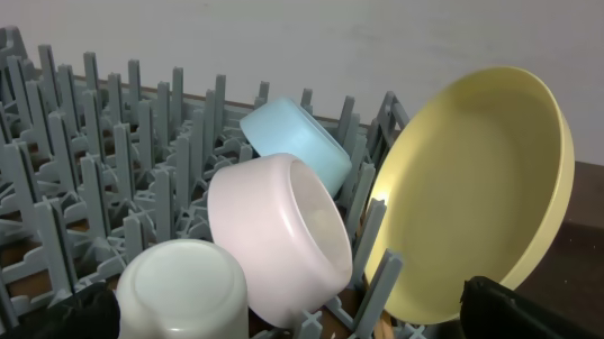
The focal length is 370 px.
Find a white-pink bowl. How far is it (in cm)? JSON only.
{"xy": [275, 218], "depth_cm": 20.7}
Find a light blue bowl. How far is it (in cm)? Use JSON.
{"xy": [281, 130], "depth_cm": 30.8}
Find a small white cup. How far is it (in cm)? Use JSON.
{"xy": [182, 282], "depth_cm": 16.7}
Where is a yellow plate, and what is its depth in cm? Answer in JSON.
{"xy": [475, 181], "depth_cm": 25.7}
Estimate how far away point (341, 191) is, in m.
0.388
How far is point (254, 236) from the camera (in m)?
0.206
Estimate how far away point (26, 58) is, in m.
0.457
